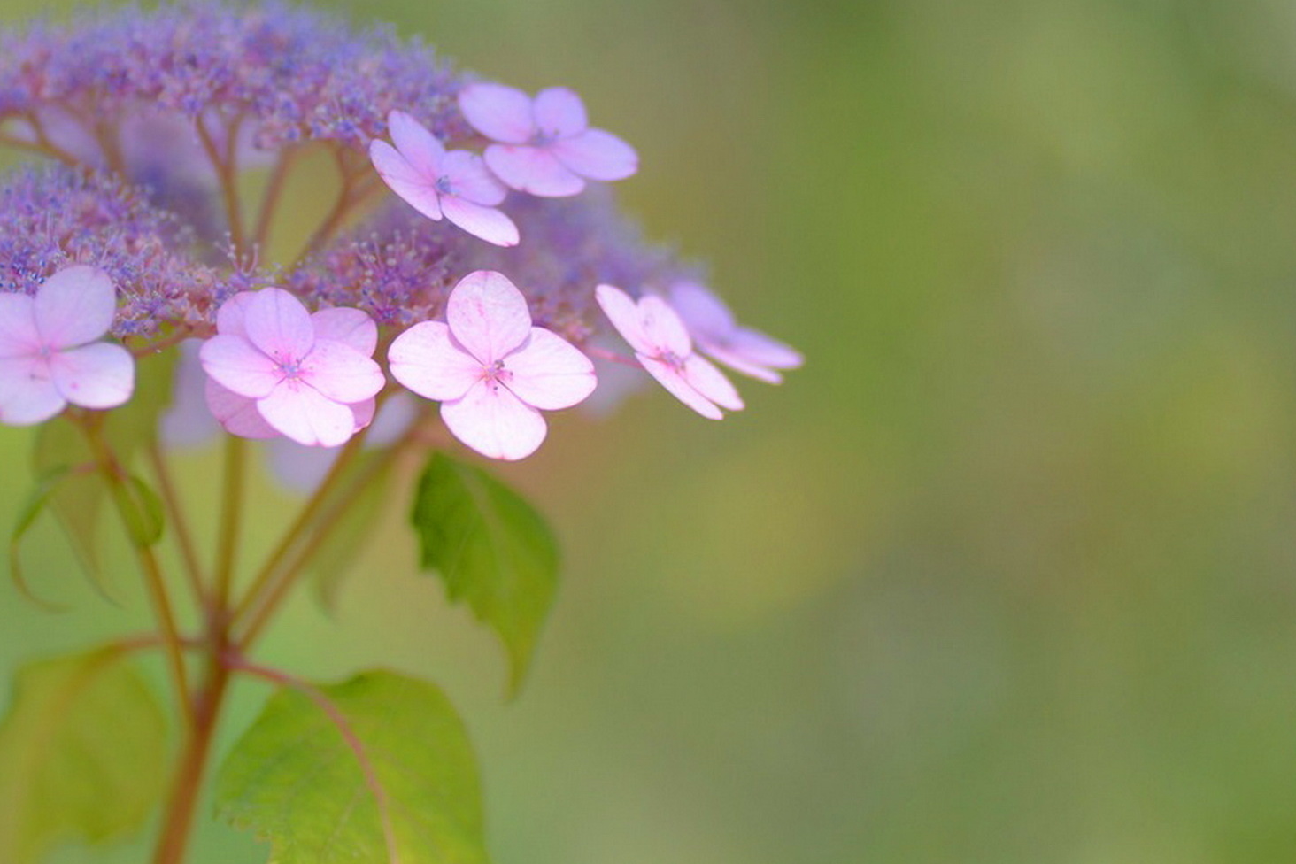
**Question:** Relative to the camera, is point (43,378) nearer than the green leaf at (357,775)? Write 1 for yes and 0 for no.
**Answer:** 1

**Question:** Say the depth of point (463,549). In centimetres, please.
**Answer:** The distance from the camera to point (463,549) is 26.7 centimetres.

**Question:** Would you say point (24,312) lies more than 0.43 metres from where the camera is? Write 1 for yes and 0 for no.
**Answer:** 0

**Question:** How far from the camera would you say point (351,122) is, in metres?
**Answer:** In camera coordinates, point (351,122) has a depth of 0.238 metres.

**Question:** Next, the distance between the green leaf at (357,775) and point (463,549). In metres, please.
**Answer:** The green leaf at (357,775) and point (463,549) sit about 0.038 metres from each other.

